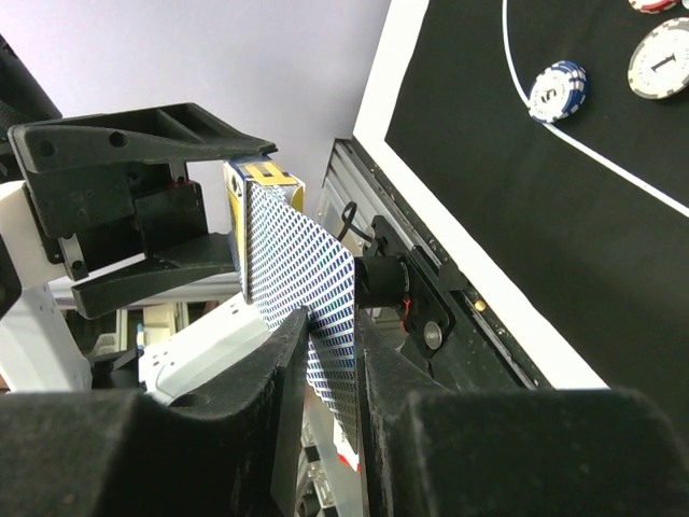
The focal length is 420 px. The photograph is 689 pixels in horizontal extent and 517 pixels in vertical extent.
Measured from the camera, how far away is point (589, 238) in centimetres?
30.5

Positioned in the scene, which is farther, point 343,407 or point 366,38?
point 366,38

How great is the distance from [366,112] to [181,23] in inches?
10.31

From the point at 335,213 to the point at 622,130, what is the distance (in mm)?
484

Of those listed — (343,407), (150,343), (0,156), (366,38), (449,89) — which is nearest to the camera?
(343,407)

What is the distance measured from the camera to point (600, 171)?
29.6 centimetres

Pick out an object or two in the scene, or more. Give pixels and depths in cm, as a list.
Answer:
- blue-backed card (301, 259): 15.5 cm

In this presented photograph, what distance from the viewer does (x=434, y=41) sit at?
461mm

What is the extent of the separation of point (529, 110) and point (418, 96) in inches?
6.72

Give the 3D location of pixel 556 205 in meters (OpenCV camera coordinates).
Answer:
(0.164, -0.044, 0.329)

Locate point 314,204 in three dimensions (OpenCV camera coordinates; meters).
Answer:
(-0.059, -0.104, 0.775)

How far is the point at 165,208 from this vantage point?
0.899ft

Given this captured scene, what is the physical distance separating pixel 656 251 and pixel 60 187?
1.168 ft

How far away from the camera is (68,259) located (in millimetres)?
244

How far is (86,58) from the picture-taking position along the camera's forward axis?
508mm

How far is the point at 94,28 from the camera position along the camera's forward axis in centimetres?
49.0

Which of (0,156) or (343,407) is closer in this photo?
(343,407)

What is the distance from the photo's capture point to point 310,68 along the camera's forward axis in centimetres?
60.9
